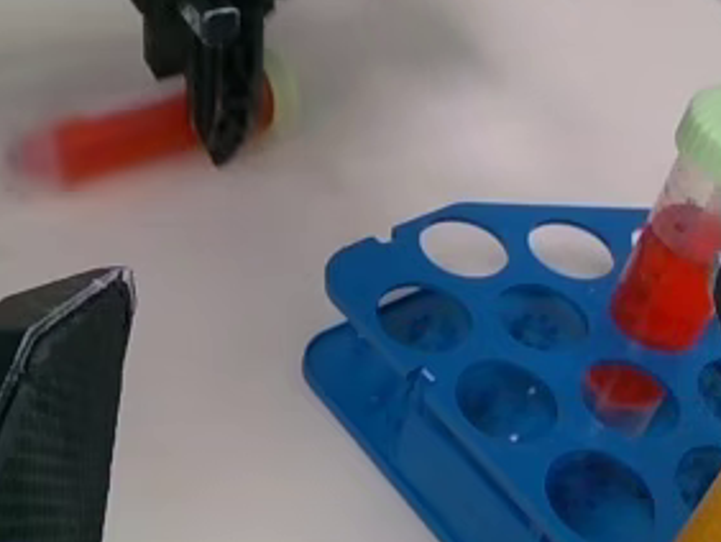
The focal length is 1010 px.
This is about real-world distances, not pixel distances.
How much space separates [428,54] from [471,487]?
0.832ft

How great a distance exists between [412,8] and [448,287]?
0.239 m

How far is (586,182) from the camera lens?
0.420 m

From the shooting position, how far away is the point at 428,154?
41.1 centimetres

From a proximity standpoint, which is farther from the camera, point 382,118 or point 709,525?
point 382,118

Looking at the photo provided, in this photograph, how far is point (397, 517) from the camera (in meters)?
0.293

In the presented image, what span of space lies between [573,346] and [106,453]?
0.223 m

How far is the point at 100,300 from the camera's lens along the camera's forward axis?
0.087 metres

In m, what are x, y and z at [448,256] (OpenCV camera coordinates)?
(0.032, -0.006, 0.369)

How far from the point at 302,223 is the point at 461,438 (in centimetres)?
13.1

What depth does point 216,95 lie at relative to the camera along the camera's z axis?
0.350 meters

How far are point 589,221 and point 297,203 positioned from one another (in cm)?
10.6

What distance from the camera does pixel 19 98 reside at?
389 mm

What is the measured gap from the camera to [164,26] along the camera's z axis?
34.1 centimetres

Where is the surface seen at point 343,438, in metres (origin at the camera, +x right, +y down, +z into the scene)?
(-0.005, 0.050, 0.310)

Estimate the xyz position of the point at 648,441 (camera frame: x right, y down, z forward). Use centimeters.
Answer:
(7.5, 4.4, 26.9)

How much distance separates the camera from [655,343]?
11.57 inches

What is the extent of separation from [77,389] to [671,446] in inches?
8.59

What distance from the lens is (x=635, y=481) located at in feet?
0.865
